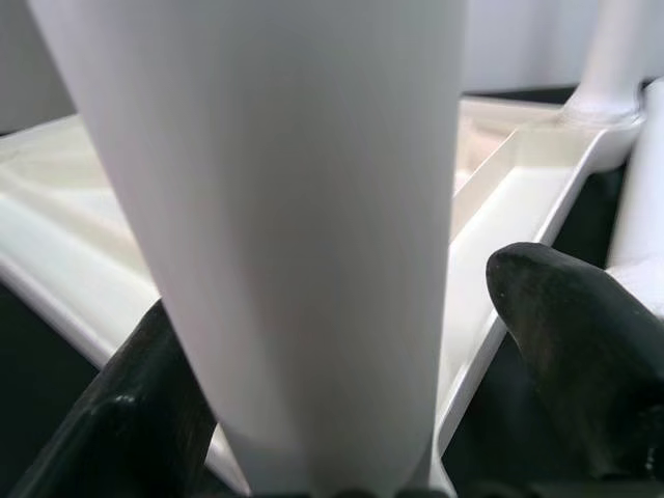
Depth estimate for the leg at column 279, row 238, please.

about 4.9 centimetres

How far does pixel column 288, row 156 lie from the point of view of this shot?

about 4.5 centimetres

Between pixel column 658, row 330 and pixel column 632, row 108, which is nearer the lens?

pixel column 658, row 330

